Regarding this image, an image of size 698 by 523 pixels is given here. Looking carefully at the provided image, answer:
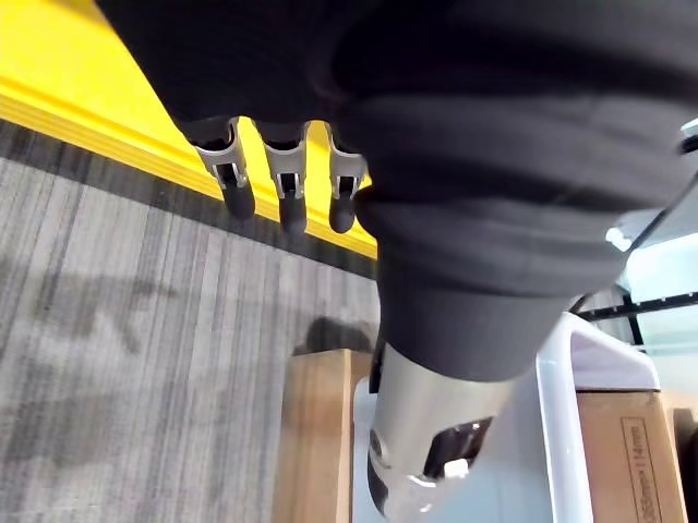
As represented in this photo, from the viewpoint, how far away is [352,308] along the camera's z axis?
759 millimetres

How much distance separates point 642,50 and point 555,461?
1.090 ft

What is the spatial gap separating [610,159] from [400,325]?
47mm

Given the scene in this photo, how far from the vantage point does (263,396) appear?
58.7cm

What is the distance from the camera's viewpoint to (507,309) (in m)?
0.062

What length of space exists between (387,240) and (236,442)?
59.1cm

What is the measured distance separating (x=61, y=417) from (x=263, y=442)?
283 mm

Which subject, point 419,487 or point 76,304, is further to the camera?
point 76,304

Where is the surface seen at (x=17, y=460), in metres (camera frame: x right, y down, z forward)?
(-0.409, 0.225, 0.389)

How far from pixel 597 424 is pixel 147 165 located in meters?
0.616

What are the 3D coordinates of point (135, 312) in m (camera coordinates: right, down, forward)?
(-0.339, 0.059, 0.506)

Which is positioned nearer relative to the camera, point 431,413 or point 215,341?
point 431,413

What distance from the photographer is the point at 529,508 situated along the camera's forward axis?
0.959 ft

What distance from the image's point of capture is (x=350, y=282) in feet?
2.546

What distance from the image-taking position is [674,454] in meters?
0.242

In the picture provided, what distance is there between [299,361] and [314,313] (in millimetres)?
104

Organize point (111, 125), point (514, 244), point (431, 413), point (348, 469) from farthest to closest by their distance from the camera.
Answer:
point (348, 469)
point (111, 125)
point (431, 413)
point (514, 244)

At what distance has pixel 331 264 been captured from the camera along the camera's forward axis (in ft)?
2.474

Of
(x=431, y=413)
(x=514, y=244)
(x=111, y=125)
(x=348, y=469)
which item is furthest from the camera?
(x=348, y=469)

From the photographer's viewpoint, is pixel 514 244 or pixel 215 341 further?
pixel 215 341

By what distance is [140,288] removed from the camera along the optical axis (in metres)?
0.517

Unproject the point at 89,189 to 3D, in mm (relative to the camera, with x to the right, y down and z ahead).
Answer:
(-413, -131, 509)

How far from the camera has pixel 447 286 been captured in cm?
6.2
